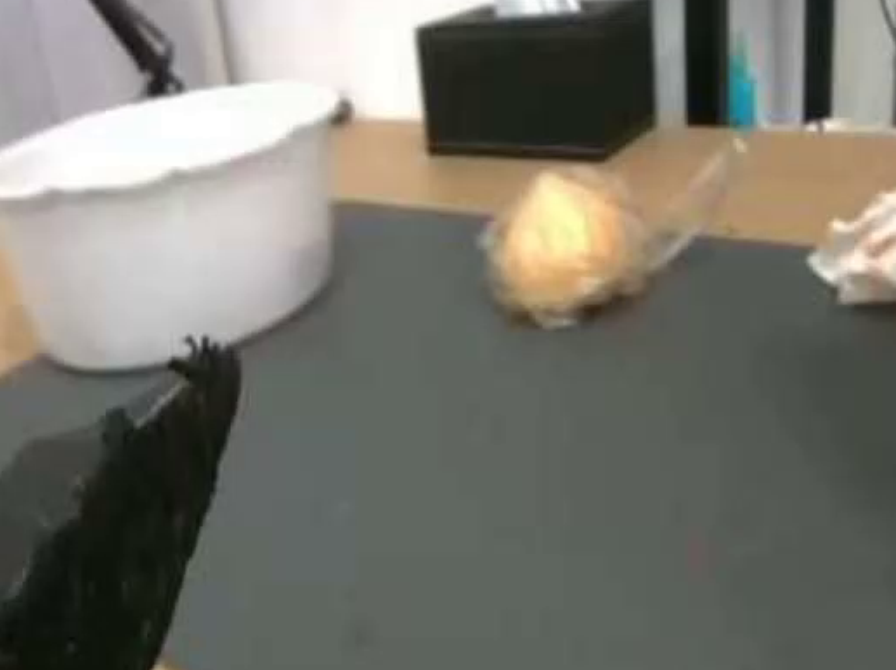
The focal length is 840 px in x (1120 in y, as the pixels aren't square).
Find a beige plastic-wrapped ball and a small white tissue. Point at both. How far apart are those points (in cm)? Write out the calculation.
Beige plastic-wrapped ball: at (564, 250), depth ≈ 46.4 cm
Small white tissue: at (870, 258), depth ≈ 44.5 cm
Gap in the image plane ≈ 16.2 cm
Depth gap = 46.4 - 44.5 = 1.9 cm
Straight-line distance = √(gap in the image plane² + depth gap²) = √(16.2² + 1.9²) = 16.3 cm
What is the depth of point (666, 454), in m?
0.365
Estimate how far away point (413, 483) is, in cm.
37.0
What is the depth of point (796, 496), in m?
0.334
